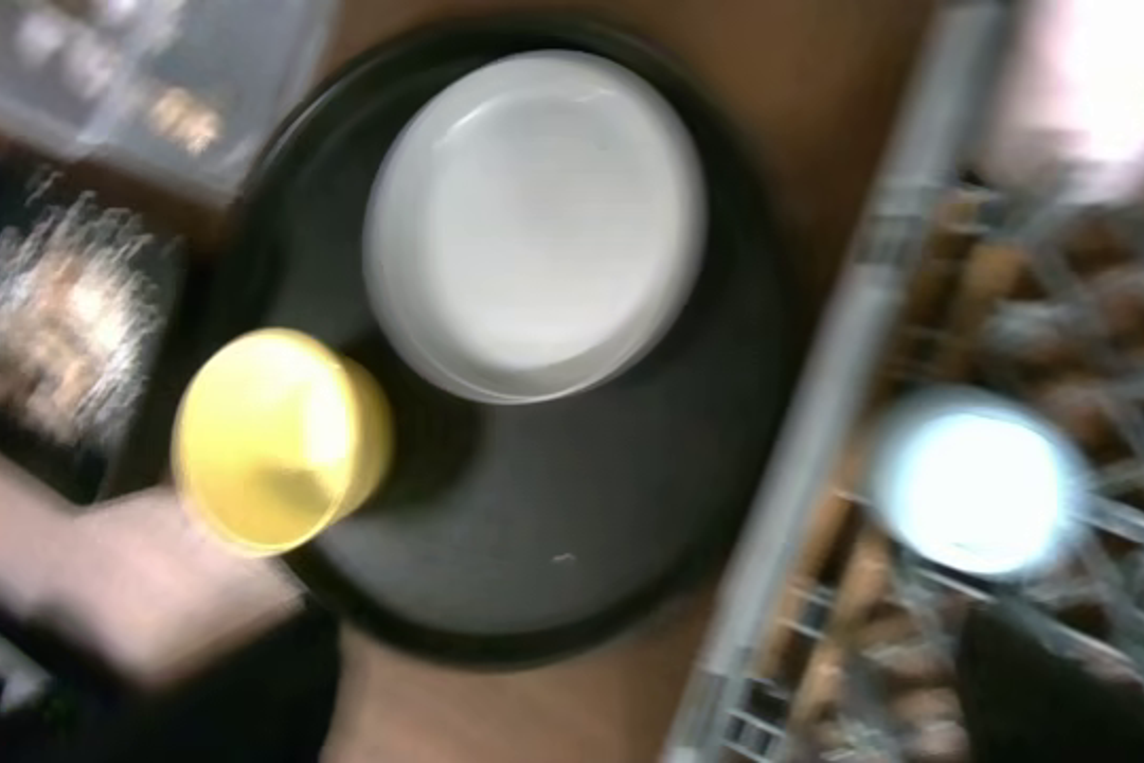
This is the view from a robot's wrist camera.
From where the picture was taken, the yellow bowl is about 423 millimetres away.
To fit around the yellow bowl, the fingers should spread 122 millimetres.
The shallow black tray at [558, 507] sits 377 millimetres from the camera.
